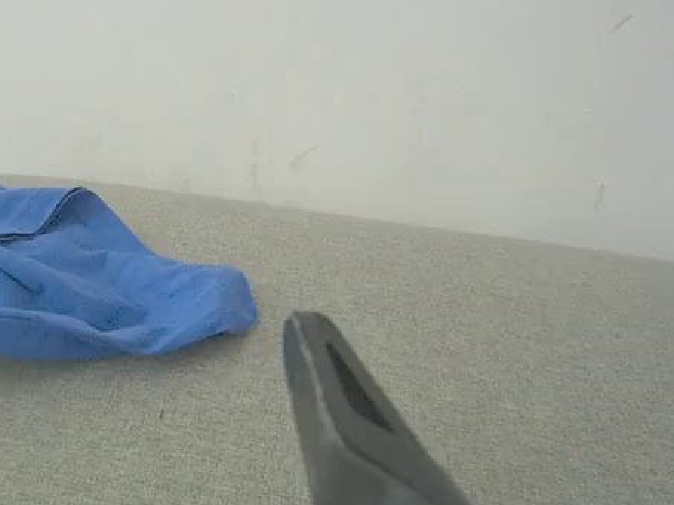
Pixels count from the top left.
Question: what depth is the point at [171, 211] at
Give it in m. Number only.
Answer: 0.468

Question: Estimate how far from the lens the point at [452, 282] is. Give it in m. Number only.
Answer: 0.423

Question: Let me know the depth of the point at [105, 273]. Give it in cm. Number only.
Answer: 36.5

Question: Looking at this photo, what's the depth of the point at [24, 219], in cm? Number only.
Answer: 36.6

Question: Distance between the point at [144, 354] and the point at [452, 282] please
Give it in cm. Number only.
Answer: 18.0

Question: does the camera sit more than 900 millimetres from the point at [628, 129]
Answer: No

